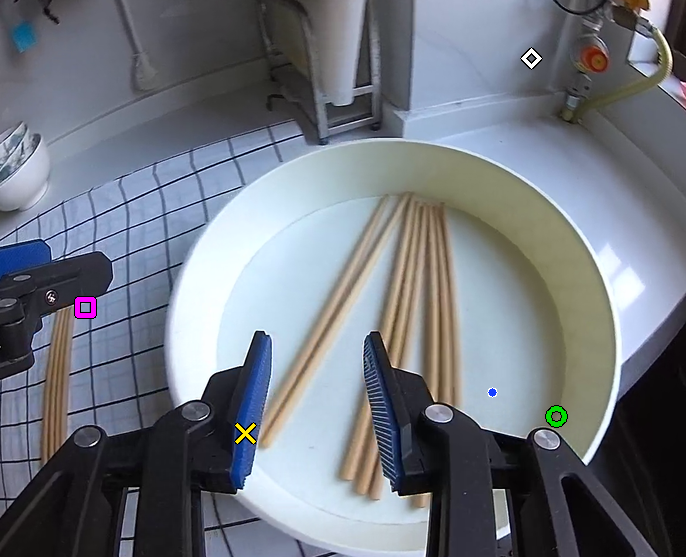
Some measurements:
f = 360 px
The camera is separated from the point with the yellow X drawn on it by 2.9 inches.
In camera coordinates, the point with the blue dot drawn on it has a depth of 8.7 inches.
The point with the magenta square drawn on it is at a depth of 11.5 inches.
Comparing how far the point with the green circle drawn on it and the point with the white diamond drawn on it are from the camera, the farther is the point with the white diamond drawn on it.
